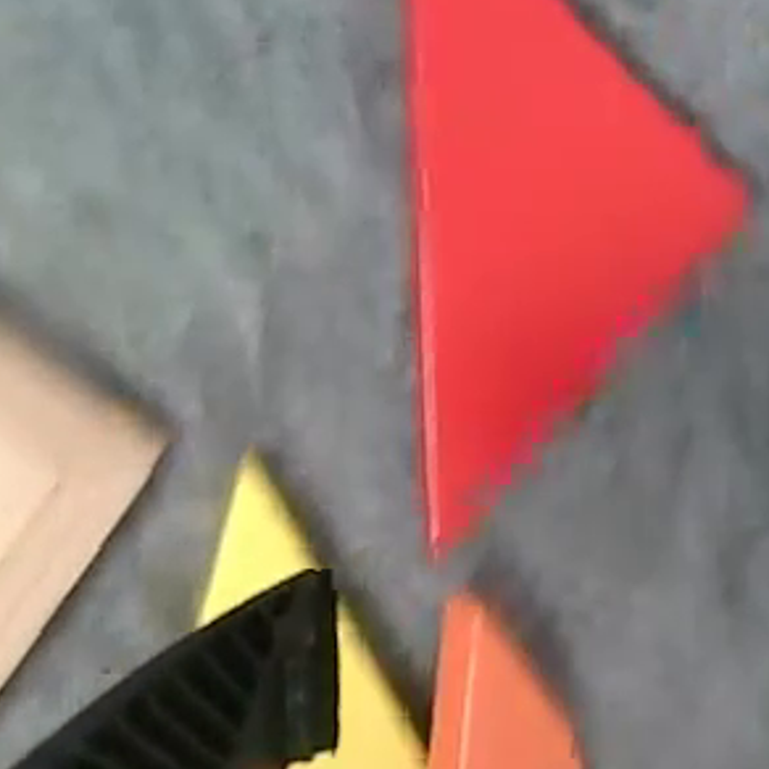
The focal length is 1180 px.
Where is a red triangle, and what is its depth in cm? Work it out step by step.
Location: (572, 198)
Endpoints: (416, 205), (744, 190)
Size in the image = sqrt((744 - 416)^2 + (205 - 190)^2) = 328 px
Real size ≈ 4.9 cm
Depth = focal length * real size / size in the image = 1180 * 4.9 / 328 = 17.6 cm
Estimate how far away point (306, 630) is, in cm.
11.4
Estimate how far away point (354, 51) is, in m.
0.17
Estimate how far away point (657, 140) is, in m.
0.17
